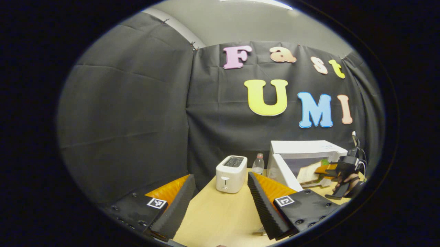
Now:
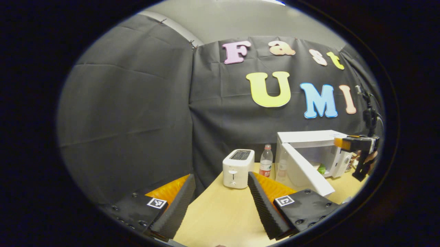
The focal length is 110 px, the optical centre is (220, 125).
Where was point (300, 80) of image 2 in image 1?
[298, 88]
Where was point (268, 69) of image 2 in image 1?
[267, 76]
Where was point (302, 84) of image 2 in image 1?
[300, 93]
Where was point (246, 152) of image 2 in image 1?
[240, 159]
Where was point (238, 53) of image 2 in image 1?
[238, 58]
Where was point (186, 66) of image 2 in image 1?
[186, 69]
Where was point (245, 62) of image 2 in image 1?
[244, 68]
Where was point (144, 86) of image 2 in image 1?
[143, 89]
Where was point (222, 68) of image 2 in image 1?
[221, 73]
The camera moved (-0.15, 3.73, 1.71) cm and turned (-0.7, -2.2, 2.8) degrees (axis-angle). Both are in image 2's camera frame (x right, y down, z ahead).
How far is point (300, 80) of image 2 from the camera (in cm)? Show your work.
In image 1: (298, 88)
Lens distortion: too large to triangulate
Depth: about 64.3 cm
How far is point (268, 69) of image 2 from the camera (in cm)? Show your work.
In image 1: (267, 76)
Lens distortion: too large to triangulate
Depth: about 73.4 cm
